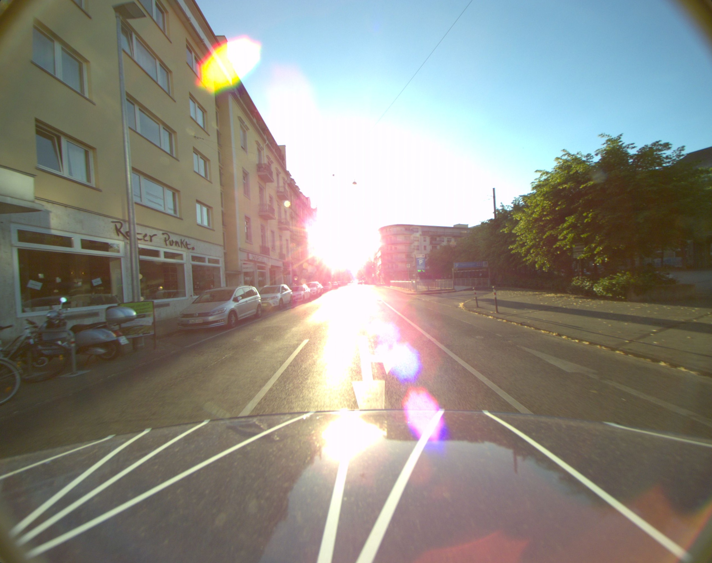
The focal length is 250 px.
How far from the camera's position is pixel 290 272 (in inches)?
1238

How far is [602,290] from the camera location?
11.3 metres

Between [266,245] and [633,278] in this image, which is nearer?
[633,278]

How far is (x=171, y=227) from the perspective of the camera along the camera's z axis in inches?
502

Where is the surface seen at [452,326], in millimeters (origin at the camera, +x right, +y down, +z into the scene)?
(3113, 1397, 8234)

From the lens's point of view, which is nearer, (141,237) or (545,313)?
(545,313)

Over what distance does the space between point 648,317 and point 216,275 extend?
21102mm

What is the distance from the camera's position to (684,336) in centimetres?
573

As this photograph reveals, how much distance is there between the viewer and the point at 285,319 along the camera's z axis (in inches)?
479

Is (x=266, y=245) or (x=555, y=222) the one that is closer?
(x=555, y=222)

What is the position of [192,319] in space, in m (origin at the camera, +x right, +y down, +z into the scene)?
(-5.68, 1.23, 8.64)

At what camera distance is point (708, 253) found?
127ft

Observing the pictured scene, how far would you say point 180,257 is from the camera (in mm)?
13598

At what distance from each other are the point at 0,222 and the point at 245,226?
15163mm

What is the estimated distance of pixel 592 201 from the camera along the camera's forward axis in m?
12.0

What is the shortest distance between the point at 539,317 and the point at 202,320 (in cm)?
1189

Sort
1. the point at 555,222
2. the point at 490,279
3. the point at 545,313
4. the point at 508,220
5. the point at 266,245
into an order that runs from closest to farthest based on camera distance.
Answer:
the point at 545,313, the point at 555,222, the point at 508,220, the point at 266,245, the point at 490,279

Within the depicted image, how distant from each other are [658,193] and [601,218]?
5.84 feet

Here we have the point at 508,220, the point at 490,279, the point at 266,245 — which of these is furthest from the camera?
the point at 490,279

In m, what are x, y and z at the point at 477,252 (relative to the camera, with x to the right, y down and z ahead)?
(16.59, -4.39, 34.43)

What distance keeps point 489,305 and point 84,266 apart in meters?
21.8

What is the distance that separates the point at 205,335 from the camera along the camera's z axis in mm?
8957

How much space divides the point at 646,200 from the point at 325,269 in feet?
214
